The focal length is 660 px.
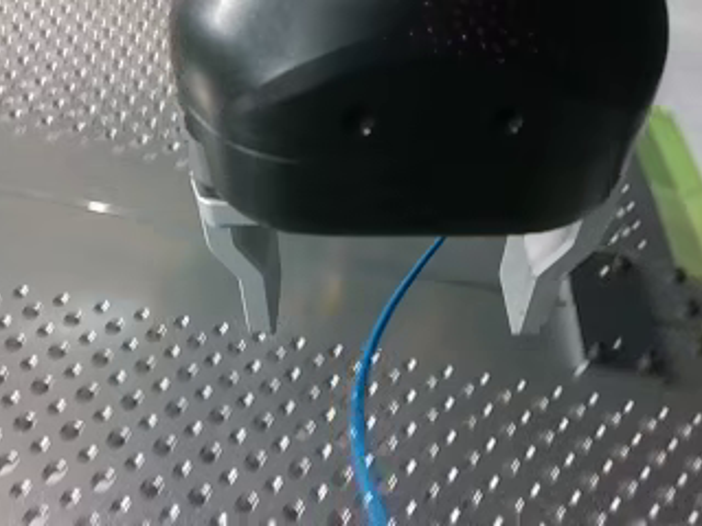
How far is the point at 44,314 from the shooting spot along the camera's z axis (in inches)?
12.83

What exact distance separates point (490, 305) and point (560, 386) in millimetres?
61

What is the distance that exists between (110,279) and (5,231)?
2.56 inches

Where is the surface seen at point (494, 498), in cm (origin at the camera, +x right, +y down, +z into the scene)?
(6.6, 10.9, 30.5)

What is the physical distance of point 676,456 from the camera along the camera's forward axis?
34.2 centimetres

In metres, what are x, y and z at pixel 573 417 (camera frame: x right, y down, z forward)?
(0.116, 0.081, 0.346)

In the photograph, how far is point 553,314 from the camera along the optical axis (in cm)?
39.6

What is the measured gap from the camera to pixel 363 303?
373 millimetres

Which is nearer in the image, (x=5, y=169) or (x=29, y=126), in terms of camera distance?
(x=5, y=169)

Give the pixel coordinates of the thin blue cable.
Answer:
(363, 395)

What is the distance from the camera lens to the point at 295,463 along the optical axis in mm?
297

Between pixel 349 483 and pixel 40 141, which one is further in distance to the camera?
pixel 40 141

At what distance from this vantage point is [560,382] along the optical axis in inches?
14.23

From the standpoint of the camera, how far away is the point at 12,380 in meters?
0.30

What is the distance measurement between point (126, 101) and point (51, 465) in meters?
0.27

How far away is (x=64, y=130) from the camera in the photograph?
424 millimetres

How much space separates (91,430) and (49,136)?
21.2 centimetres

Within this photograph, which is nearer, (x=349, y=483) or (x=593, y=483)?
(x=349, y=483)
